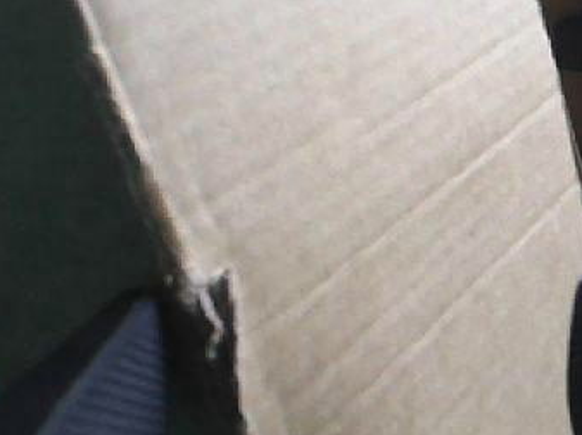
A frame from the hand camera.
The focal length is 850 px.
Prompt: Operator question: how far should I jog the arm left/right and up/down to center on the box near 180,25?
Response: Move 2.6 cm to the left and 4.3 cm up to align with the box near 180,25.

Prompt: The box near 180,25: how far in front of the fingers, along the direction the hand points?
Response: It's 1.3 cm.

